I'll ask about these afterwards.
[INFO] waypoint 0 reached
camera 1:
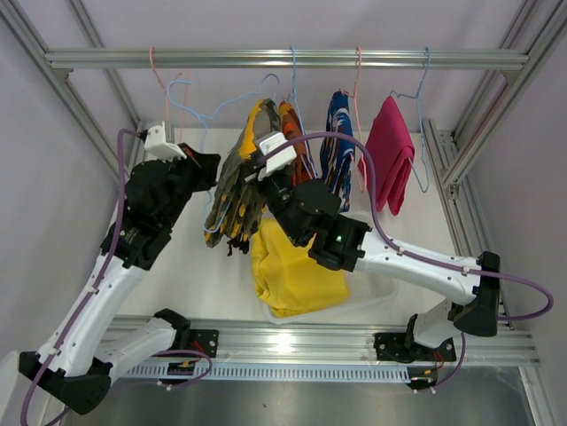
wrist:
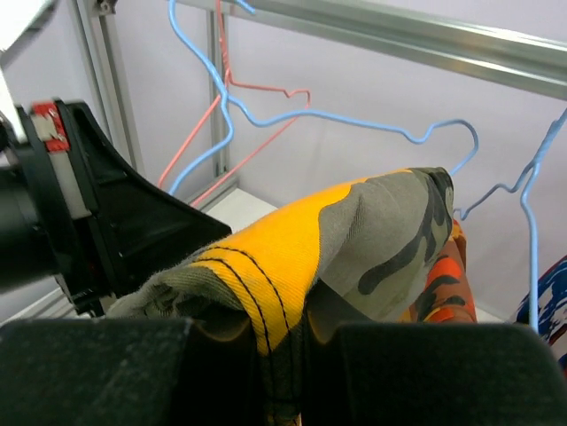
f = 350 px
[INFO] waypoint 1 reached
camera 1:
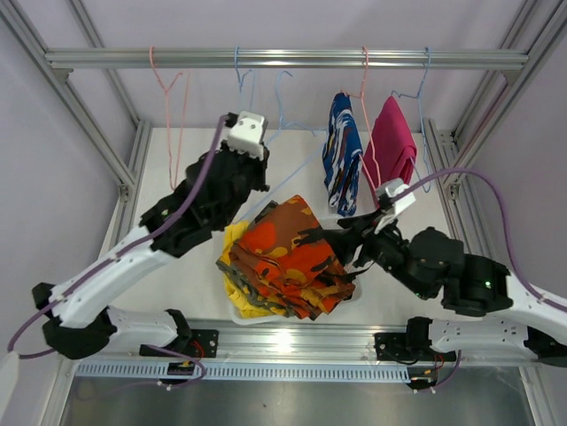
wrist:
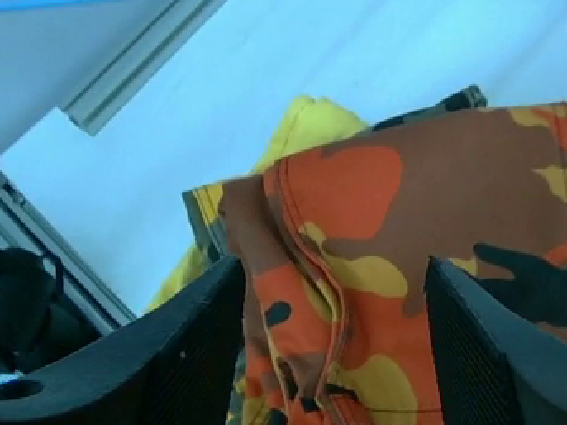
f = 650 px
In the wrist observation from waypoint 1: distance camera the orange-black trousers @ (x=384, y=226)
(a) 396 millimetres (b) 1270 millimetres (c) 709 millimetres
a
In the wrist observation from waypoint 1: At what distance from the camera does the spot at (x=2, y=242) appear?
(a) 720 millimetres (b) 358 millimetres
a
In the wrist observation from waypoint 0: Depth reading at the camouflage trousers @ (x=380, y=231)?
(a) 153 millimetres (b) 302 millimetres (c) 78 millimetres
a
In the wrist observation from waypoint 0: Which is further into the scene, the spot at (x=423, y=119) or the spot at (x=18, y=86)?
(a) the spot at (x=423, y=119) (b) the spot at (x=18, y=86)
a
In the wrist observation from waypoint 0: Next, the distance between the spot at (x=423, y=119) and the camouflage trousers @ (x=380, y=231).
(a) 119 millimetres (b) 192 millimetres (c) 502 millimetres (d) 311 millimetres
c
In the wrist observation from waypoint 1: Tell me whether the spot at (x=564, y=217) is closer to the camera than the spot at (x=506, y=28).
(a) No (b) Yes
b
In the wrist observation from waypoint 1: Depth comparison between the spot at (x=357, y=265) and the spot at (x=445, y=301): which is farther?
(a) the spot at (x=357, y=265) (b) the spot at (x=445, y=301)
a
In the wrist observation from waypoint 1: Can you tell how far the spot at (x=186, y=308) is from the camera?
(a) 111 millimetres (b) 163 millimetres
a
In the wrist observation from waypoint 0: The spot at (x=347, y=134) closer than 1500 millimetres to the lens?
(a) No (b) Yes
b
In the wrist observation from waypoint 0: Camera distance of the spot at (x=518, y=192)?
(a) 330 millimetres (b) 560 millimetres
b
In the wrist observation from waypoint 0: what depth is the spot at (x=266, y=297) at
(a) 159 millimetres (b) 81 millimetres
b
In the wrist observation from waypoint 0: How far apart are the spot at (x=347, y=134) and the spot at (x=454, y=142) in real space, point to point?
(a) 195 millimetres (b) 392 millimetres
a
